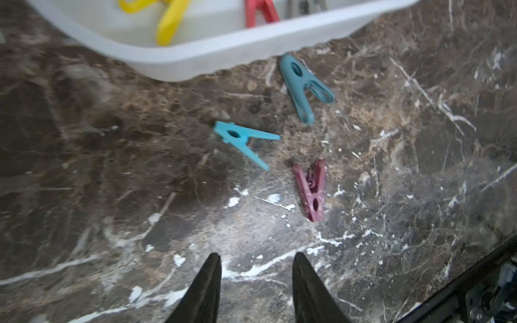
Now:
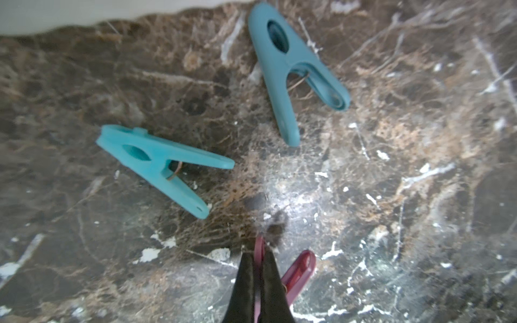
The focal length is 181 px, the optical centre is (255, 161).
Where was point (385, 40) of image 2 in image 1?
[346, 65]
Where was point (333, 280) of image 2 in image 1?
[342, 212]
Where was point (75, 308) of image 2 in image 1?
[190, 243]
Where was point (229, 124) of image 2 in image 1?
[272, 117]
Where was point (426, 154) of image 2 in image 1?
[381, 124]
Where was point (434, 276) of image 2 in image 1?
[404, 205]
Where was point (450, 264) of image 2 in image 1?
[412, 195]
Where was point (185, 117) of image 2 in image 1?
[250, 115]
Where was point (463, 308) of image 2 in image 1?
[429, 228]
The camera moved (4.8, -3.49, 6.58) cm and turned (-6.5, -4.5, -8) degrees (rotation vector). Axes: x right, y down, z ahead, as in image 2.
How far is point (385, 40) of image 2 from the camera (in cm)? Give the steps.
Match in image 1: (346, 65)
Lens distortion: small, but non-square pixels can throw off triangulation
Depth ≈ 9.7 cm
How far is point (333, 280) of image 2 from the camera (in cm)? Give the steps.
Match in image 1: (342, 212)
Lens distortion: small, but non-square pixels can throw off triangulation
Depth ≈ 12.6 cm
